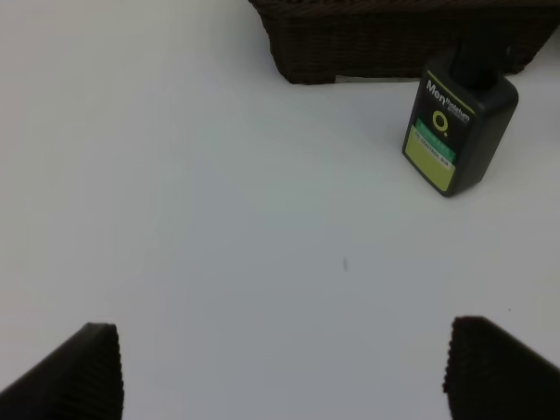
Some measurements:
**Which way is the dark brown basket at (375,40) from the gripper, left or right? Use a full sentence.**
To grasp the dark brown basket, the jaws have to slide right.

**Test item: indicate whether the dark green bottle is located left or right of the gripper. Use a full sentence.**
To bring the tool in line with the dark green bottle, nudge it right.

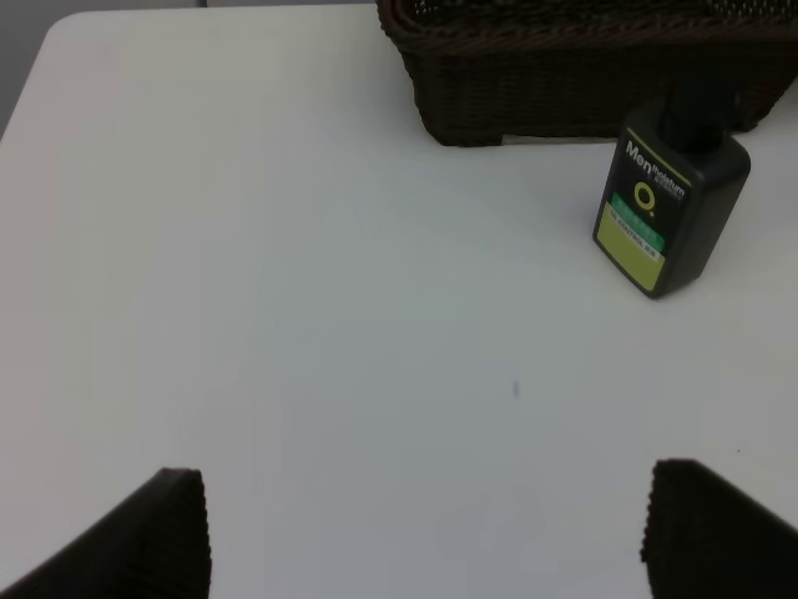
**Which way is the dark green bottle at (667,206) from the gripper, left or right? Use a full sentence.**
To grasp the dark green bottle at (667,206), the jaws have to slide right.

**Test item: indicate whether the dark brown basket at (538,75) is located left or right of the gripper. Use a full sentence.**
To bring the tool in line with the dark brown basket at (538,75), nudge it right.

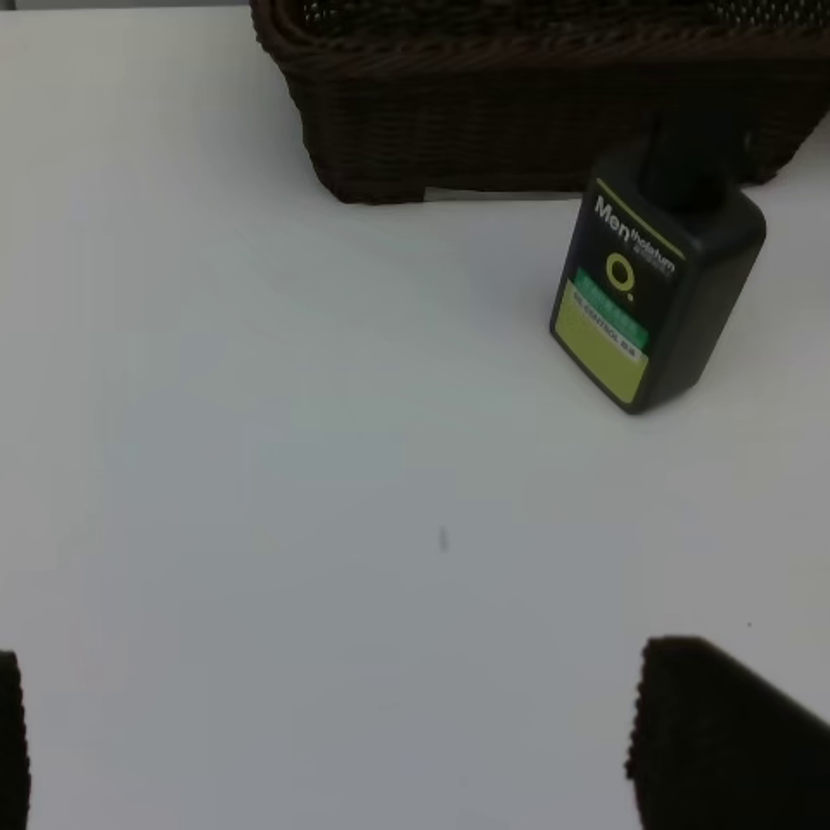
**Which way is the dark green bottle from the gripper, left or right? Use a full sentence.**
To grasp the dark green bottle, the jaws have to slide right.

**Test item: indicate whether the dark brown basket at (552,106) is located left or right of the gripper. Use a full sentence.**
To bring the tool in line with the dark brown basket, nudge it right.

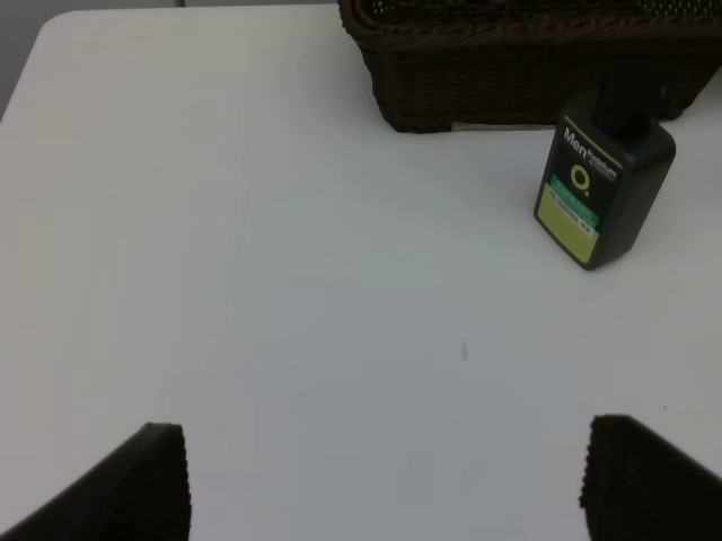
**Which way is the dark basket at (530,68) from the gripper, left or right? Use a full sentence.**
To grasp the dark basket, the jaws have to slide right.

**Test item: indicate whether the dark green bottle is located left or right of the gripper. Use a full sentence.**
To bring the tool in line with the dark green bottle, nudge it right.

